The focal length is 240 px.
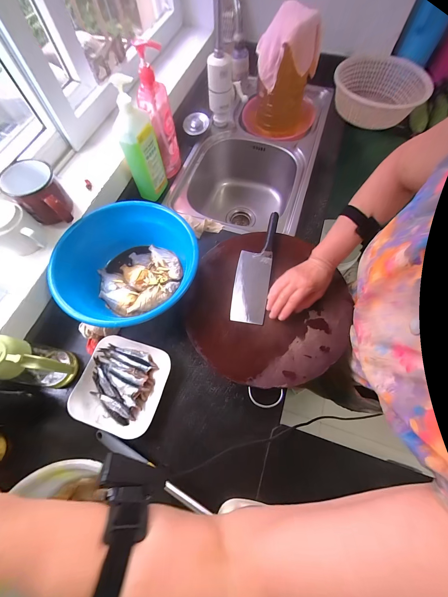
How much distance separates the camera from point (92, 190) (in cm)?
57.6

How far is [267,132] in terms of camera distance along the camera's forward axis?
839 mm

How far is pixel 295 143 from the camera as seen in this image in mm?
805

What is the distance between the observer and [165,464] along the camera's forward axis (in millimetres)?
443

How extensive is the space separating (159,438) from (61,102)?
0.748 metres

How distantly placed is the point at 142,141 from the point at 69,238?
27.1cm

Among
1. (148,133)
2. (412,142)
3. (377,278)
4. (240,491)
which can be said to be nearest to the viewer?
(377,278)

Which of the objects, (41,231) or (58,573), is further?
(41,231)

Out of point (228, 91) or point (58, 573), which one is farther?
point (228, 91)

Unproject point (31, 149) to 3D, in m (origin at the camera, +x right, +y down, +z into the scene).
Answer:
(-0.461, -0.357, 0.582)

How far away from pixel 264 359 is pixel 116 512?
1.094ft

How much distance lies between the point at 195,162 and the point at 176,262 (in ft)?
1.269

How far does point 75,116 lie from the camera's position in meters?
0.576

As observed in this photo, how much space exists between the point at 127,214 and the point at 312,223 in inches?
18.82

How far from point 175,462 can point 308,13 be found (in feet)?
3.292

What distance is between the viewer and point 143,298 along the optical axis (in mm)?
546

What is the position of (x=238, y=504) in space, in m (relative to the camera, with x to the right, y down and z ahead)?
(0.024, 0.352, 0.415)

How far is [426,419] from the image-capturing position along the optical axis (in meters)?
0.189

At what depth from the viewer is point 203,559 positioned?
0.670 ft

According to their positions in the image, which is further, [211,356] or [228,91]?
[228,91]

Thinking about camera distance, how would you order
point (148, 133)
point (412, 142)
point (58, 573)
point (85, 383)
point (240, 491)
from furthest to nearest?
1. point (148, 133)
2. point (85, 383)
3. point (240, 491)
4. point (412, 142)
5. point (58, 573)

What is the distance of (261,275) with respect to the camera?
560mm

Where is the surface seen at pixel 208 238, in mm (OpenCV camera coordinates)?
(-41, -160, 648)
